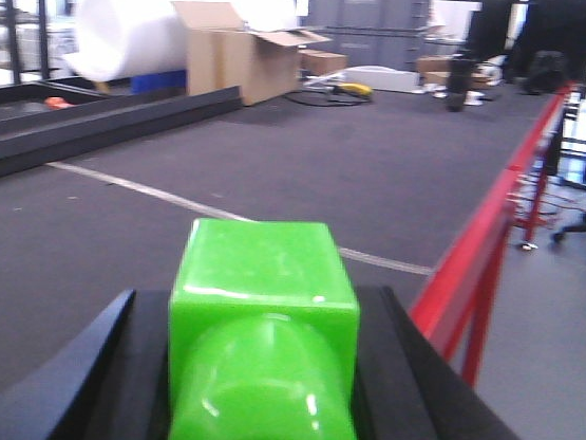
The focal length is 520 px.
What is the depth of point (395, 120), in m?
1.660
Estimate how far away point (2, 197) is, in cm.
101.1
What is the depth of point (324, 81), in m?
2.164
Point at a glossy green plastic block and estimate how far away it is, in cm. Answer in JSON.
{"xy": [265, 312], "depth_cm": 9.3}
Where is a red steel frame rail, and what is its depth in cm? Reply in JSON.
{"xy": [455, 299], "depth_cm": 78.1}
